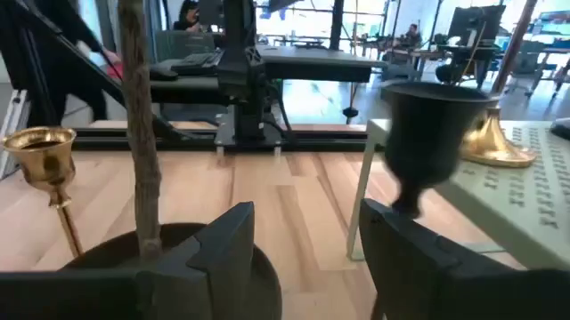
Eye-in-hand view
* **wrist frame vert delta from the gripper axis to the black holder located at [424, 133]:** 32 millimetres up
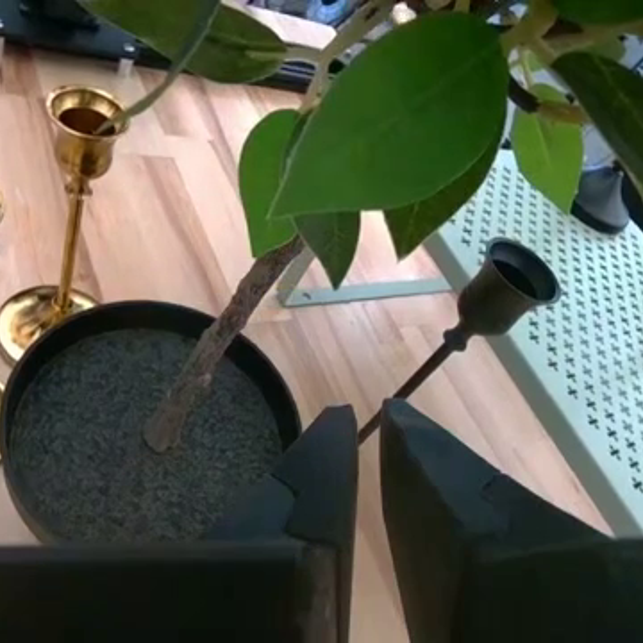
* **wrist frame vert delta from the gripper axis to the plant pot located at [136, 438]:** 73 millimetres down
